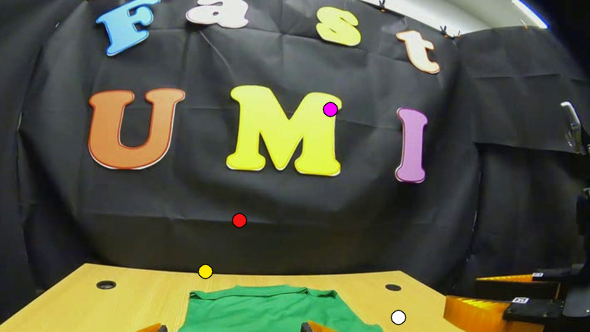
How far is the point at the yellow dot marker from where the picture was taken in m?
0.682
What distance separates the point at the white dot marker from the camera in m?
0.462
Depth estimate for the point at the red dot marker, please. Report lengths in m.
0.712
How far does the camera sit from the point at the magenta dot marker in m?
0.839
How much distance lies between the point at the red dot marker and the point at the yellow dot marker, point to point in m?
0.204
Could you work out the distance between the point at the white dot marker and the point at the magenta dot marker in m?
0.686
